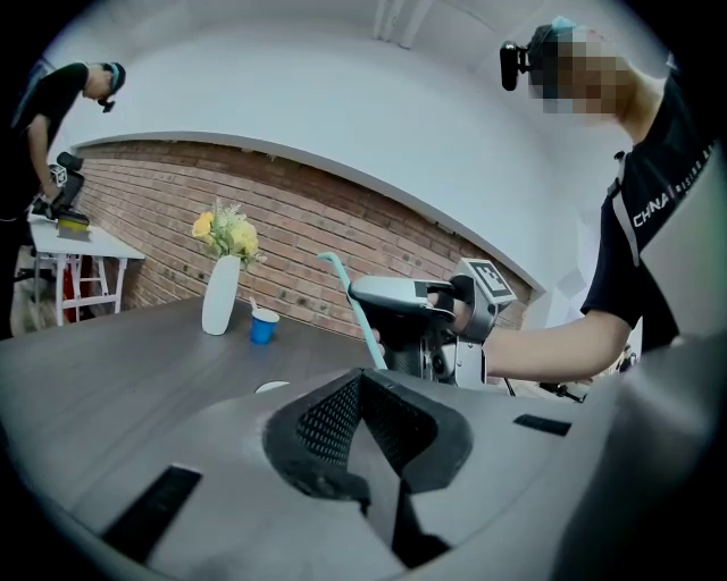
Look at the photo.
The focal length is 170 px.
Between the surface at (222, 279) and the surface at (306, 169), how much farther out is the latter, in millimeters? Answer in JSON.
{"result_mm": 342}
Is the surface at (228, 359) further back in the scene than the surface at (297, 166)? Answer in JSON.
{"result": false}
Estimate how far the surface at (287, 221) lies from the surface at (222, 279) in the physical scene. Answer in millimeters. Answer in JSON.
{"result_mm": 443}
